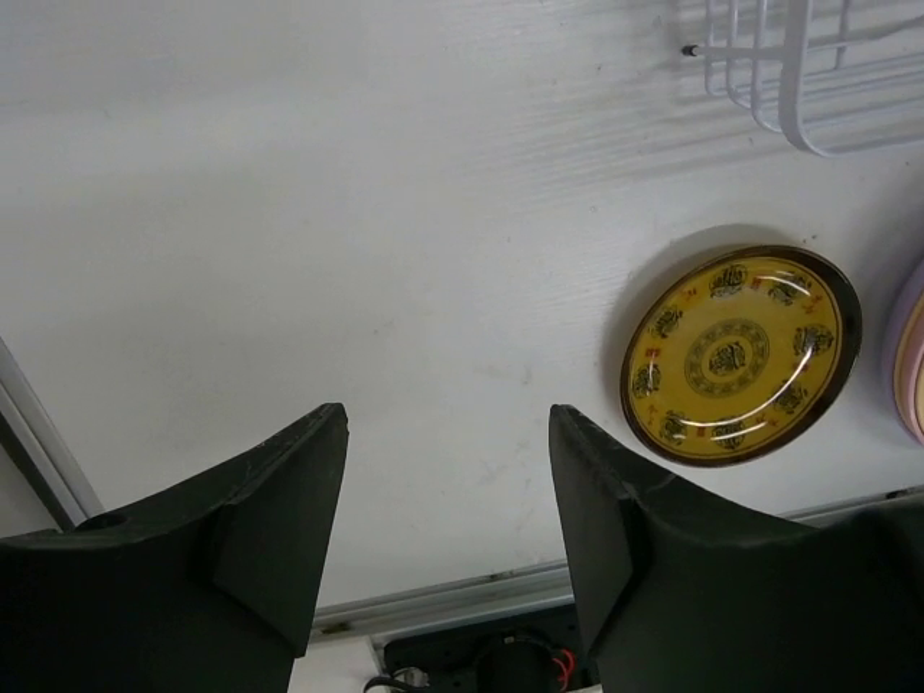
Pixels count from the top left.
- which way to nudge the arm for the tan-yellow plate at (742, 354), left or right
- Right, that's it.
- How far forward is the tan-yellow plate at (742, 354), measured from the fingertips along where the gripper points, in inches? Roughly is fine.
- The tan-yellow plate at (742, 354): 5 in.
